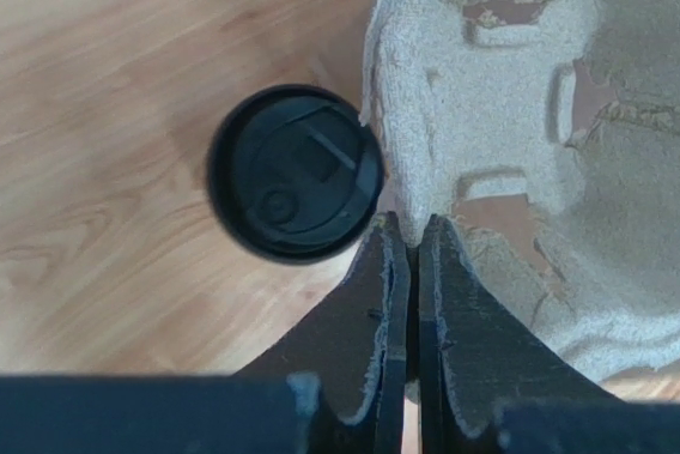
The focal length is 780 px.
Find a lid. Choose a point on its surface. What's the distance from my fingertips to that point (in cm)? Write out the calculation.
Where the fingertips would meet: at (415, 238), depth ≈ 14.9 cm
Lid: at (293, 163), depth ≈ 36.8 cm
Ahead = object depth - fingertip depth = 36.8 - 14.9 = 21.9 cm
Right of the fingertips ≈ -5.8 cm
Down from the fingertips ≈ -0.7 cm
Straight-line distance = sqrt(ahead^2 + right^2 + down^2) = sqrt(21.9^2 + (-5.8)^2 + (-0.7)^2) = 22.7 cm
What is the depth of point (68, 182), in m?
0.42
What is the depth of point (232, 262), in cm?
45.3
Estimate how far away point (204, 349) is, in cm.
44.0
